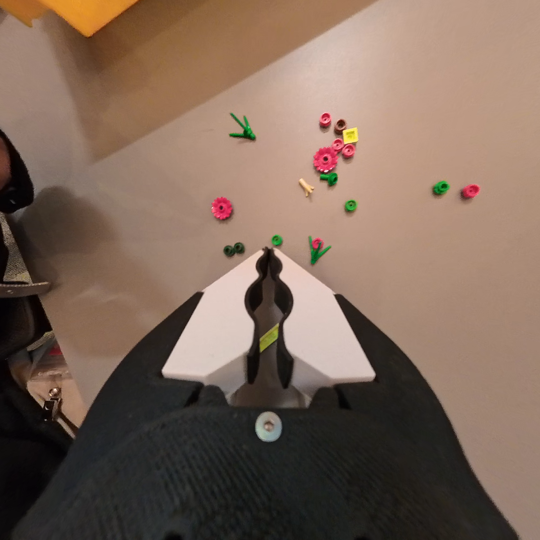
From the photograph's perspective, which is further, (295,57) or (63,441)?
(63,441)

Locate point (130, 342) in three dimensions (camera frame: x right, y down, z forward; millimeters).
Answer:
(-117, 61, 189)

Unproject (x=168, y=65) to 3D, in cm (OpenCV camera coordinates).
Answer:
(-7.2, -14.3, 15.9)

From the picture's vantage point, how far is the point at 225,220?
0.534 feet

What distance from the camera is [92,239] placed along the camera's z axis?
0.19 metres

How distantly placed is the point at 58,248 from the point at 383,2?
0.29 m

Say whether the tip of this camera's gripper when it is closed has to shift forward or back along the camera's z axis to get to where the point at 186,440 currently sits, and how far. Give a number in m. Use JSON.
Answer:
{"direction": "back", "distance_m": 0.105}

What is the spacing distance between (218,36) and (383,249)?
0.18 m

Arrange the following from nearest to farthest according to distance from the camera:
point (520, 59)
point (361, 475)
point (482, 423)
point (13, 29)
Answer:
point (361, 475) < point (520, 59) < point (482, 423) < point (13, 29)

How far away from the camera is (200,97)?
0.16 meters

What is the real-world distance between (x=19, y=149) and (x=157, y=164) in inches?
5.15

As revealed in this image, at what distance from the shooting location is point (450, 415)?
146 millimetres

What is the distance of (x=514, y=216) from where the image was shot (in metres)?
0.13

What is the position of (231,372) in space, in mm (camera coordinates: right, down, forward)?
(-11, 30, 67)

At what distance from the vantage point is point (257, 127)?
152 mm

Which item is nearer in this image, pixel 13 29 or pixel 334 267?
pixel 334 267

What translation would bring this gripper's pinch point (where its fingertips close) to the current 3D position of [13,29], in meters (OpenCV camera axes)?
(-0.203, -0.176, 0.027)

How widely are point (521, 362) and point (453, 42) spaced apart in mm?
188

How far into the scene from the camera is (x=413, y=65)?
0.429 feet

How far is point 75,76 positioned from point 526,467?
410mm

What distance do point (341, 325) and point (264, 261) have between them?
0.06 metres

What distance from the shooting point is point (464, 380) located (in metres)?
0.14

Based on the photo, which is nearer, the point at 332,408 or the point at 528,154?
the point at 332,408

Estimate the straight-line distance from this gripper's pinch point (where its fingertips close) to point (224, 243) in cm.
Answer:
3.5

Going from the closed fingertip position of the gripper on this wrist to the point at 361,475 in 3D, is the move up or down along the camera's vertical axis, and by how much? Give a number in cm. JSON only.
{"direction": "down", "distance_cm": 5.3}

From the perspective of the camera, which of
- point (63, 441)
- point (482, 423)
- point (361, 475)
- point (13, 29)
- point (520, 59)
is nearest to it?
point (361, 475)

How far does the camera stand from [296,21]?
0.461ft
